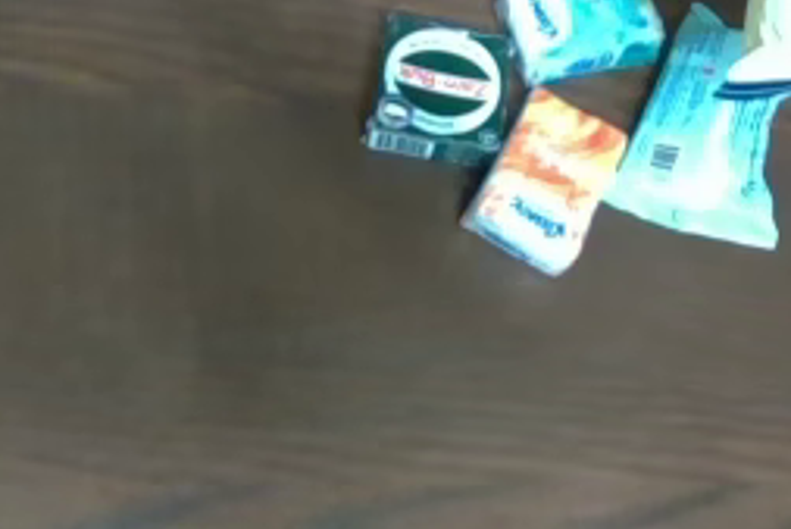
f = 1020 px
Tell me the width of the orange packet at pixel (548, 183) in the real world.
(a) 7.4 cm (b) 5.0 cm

b

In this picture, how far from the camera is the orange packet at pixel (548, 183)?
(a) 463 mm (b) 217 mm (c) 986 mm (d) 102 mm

a

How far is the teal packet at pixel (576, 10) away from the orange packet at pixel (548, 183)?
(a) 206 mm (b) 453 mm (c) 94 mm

c

